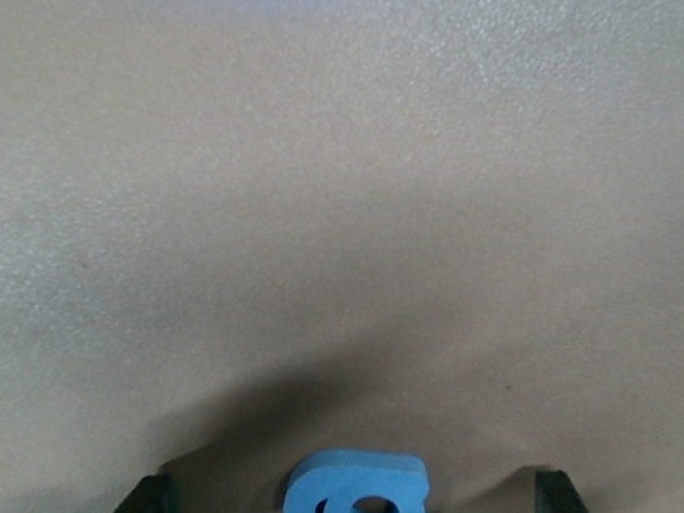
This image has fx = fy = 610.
- depth reading for the spot at (471, 192): 0.132 metres
- camera range to the spot at (650, 162): 0.128 metres
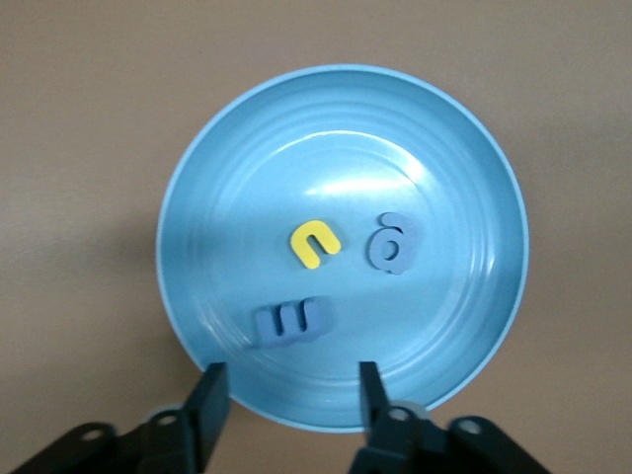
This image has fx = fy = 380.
- depth reading for the spot at (33, 331): 0.224 metres
- camera range to the spot at (243, 237): 0.217 metres
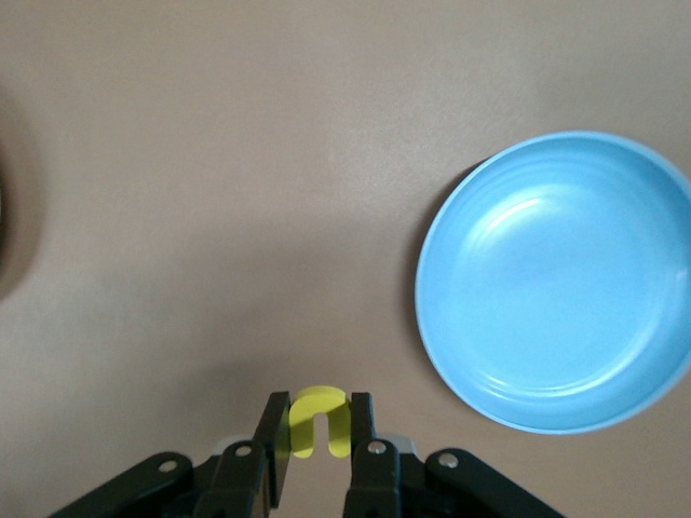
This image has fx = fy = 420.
- depth reading for the spot at (342, 183): 0.281 metres
- camera range to the spot at (416, 132): 0.279 metres
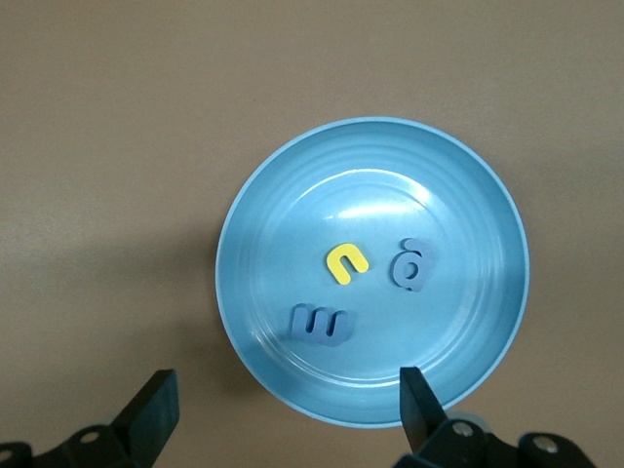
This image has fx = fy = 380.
- depth reading for the spot at (374, 79): 0.253 metres
- camera range to the spot at (134, 262): 0.256 metres
